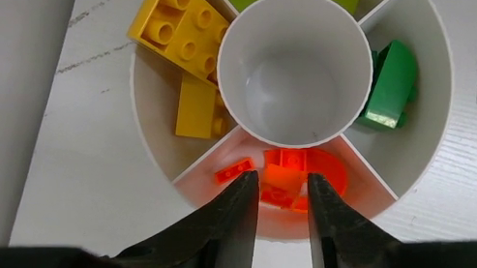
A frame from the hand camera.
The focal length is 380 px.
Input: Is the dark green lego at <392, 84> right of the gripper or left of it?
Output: I'd say right.
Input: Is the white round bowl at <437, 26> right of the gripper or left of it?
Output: I'd say right.
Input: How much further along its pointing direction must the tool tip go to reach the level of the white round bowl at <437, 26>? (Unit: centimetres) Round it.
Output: Close to 7cm.
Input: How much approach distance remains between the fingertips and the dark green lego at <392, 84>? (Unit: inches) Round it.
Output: 3in.
